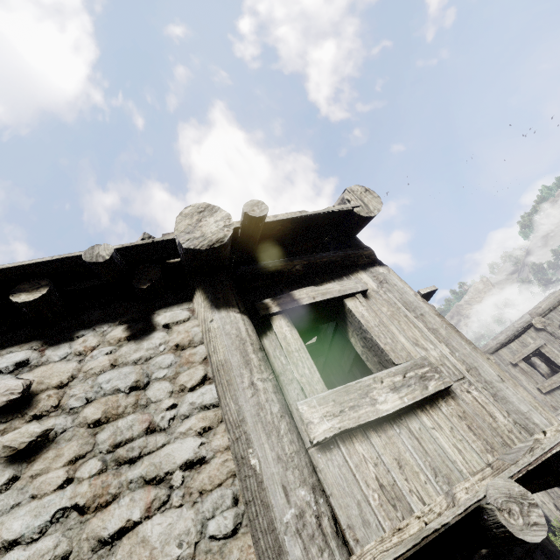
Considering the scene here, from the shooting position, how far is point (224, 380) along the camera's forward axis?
2.24 m

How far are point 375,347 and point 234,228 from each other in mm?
1971

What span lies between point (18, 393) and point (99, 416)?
2.01ft

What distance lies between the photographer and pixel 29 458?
1860 millimetres

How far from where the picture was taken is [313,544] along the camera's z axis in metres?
1.50

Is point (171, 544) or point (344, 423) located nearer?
point (171, 544)

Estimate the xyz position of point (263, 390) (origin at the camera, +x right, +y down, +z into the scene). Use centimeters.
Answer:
(-12, 85, 215)

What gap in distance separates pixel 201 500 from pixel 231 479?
0.66ft

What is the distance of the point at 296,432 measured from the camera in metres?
2.03

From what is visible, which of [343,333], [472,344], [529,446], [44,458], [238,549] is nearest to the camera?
[238,549]

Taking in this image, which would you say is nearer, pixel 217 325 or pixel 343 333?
pixel 217 325

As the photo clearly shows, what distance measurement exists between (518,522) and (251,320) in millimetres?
2392

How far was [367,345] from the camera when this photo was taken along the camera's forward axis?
3006 mm

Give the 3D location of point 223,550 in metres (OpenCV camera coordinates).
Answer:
(-0.31, 1.50, 1.55)

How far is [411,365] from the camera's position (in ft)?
8.52

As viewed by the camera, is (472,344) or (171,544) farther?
(472,344)

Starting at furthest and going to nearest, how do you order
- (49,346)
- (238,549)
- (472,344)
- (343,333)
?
(343,333) → (472,344) → (49,346) → (238,549)

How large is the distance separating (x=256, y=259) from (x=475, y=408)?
309 cm

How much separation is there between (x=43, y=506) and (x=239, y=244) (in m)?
2.56

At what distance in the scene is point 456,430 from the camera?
2.27m

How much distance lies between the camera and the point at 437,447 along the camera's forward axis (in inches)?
85.0

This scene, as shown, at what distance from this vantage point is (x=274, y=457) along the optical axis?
1802 mm

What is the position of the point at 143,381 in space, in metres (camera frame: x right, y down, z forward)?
(-1.12, 0.84, 2.31)
